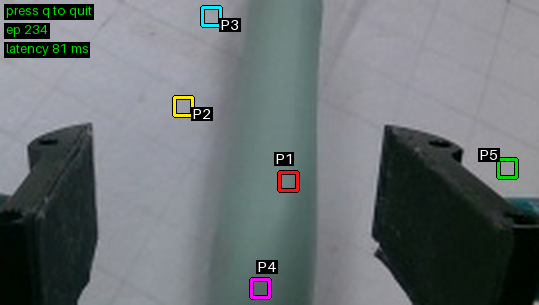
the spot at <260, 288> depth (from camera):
11.9 cm
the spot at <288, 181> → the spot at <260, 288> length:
2.7 cm
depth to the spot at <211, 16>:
17.9 cm
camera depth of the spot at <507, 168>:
17.8 cm
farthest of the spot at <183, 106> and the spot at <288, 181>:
the spot at <183, 106>
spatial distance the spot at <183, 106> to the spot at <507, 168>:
10.0 cm
